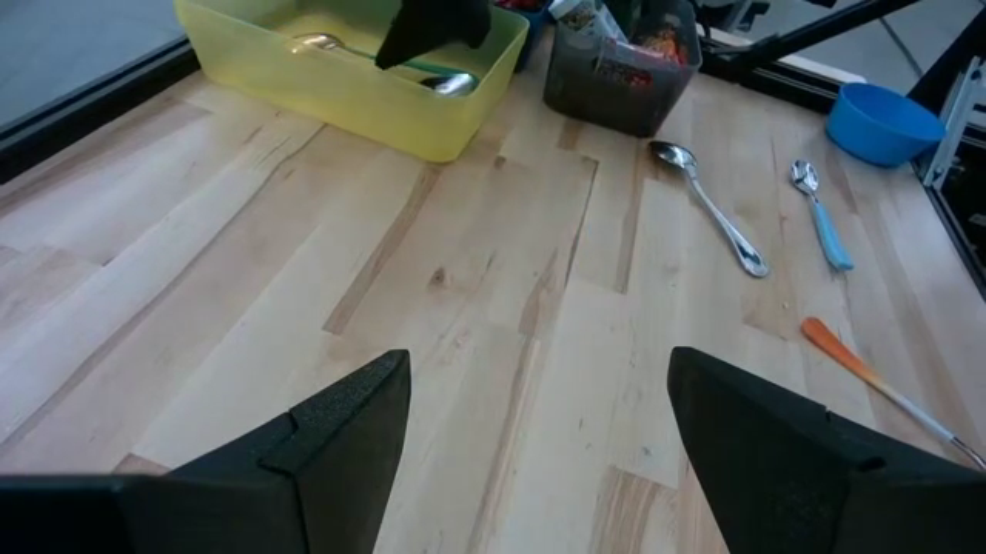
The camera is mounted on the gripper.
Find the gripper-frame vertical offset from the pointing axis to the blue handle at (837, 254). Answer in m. 0.067 m down
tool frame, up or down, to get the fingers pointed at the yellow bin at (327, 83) up
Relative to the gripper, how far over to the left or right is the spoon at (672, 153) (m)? 0.156 m right
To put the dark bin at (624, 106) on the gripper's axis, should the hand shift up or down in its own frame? up
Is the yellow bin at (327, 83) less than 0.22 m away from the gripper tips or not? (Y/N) N
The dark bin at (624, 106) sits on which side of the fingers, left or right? right
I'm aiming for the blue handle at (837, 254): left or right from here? right
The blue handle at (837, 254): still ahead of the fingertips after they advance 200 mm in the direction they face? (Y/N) Y
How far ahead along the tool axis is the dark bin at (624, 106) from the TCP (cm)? ~41.5 cm
